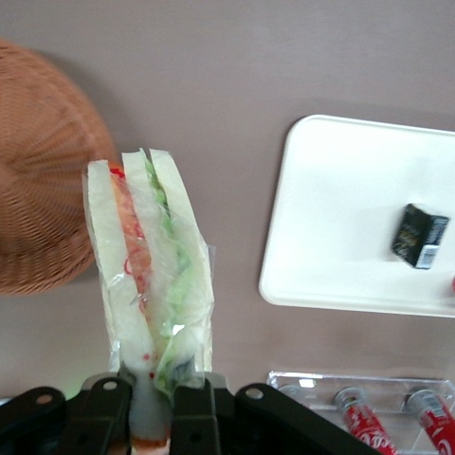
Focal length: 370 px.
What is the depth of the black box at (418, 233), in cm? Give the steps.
Real span ≈ 7.0 cm
Opposite edges: (408, 263), (427, 212)
Span in the image = sqrt((427 - 408)^2 + (263 - 212)^2) = 54 px
Distance from the camera = focal length * real span / span in the image = 370 * 7.0 / 54 = 48.0 cm
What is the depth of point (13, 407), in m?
0.102
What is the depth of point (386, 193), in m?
0.485
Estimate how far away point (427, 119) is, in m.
0.452
